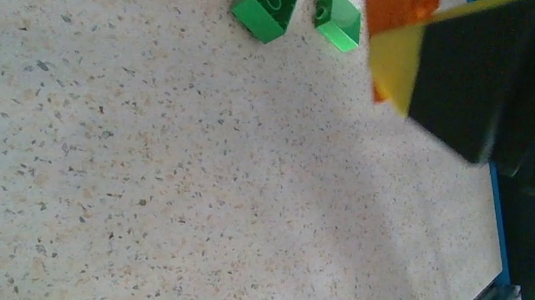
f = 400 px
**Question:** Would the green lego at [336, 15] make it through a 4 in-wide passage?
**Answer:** yes

